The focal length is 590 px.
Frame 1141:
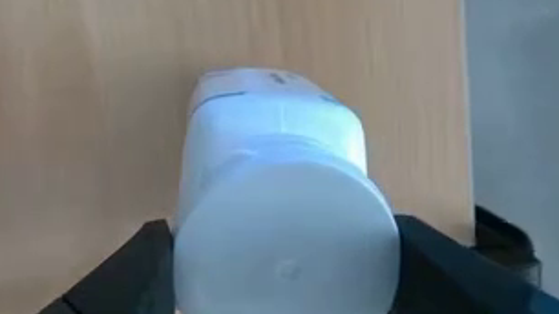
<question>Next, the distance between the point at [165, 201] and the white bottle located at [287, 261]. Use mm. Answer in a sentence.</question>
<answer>The white bottle located at [287, 261] lies at a distance from the point at [165, 201] of about 90mm.</answer>
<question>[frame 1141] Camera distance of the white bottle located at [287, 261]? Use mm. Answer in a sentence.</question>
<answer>The depth of the white bottle located at [287, 261] is 96mm.</answer>
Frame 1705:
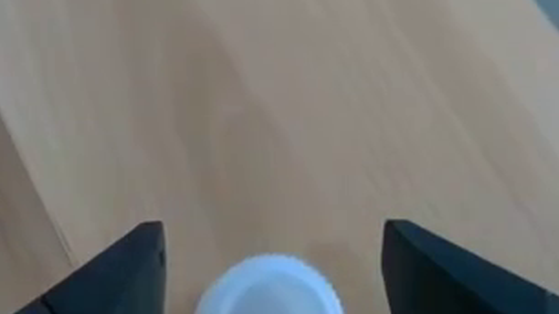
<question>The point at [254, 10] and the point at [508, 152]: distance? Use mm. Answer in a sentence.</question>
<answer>The estimated distance from the point at [508, 152] to the point at [254, 10] is 103mm.</answer>
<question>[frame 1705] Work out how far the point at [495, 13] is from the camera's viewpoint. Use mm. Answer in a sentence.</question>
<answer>The scene depth at the point at [495, 13] is 232mm.</answer>
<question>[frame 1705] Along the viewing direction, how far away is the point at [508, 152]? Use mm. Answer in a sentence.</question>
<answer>The photo places the point at [508, 152] at a depth of 213mm.</answer>
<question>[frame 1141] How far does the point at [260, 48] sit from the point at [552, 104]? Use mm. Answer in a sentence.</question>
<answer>The estimated distance from the point at [260, 48] to the point at [552, 104] is 1354mm.</answer>
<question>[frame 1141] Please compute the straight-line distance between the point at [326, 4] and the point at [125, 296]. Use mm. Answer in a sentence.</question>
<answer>Going straight from the point at [326, 4] to the point at [125, 296] covers 127mm.</answer>
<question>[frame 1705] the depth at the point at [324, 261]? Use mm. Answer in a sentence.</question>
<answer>The distance from the camera to the point at [324, 261] is 192mm.</answer>
